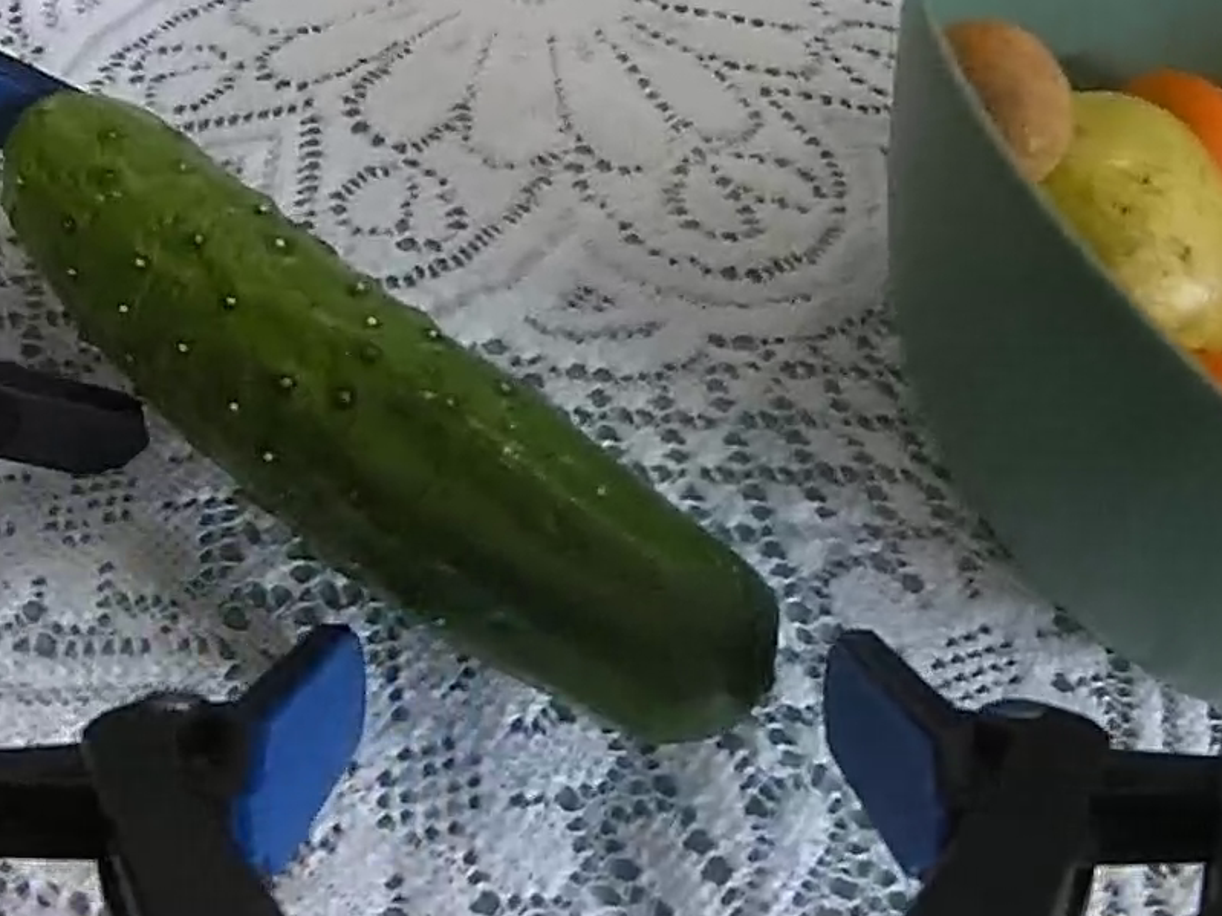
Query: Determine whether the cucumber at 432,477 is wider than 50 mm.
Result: nope
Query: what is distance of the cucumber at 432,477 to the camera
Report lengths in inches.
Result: 5.6 in
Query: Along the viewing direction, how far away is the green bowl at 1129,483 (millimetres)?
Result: 136 mm
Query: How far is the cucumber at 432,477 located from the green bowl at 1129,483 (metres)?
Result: 0.089 m
